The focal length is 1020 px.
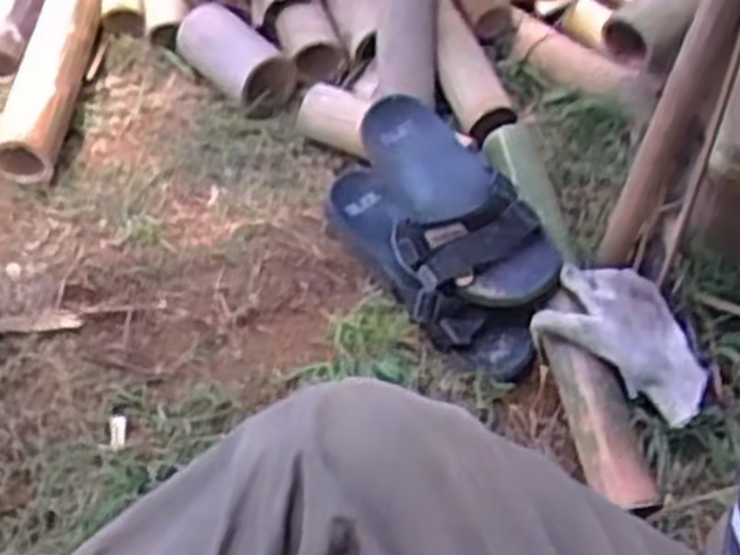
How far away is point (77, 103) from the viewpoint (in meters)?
1.222

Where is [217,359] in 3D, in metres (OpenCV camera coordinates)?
(-0.148, 0.079, 0.999)

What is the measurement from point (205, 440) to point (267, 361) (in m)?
0.097

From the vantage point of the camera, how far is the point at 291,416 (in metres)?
0.630

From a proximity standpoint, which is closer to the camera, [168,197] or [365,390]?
[365,390]

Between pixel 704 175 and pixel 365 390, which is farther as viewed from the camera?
pixel 704 175

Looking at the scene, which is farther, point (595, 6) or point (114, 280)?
point (595, 6)

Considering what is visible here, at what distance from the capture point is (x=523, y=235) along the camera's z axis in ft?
3.219

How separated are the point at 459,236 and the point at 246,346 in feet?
0.767

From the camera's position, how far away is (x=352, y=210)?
1.063 meters

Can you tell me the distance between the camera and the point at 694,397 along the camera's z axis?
932 mm

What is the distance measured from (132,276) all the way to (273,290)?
14.5 centimetres

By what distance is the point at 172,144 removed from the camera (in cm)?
118.9

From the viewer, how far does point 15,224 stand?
1.122 m

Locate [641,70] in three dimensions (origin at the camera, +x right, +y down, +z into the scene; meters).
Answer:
(0.283, -0.215, 1.053)

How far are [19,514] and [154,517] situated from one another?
29.8cm

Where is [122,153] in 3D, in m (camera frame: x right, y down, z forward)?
(-0.287, -0.144, 1.200)

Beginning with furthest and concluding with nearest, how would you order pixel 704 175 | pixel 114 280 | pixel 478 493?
pixel 114 280 > pixel 704 175 > pixel 478 493

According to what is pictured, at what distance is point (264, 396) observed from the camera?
0.974 meters

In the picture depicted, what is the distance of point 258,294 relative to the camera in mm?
1029

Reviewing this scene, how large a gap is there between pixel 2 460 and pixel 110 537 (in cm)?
30.4

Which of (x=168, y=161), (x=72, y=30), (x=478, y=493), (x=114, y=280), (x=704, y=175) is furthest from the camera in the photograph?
(x=72, y=30)

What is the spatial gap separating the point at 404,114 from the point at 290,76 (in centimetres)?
18.5
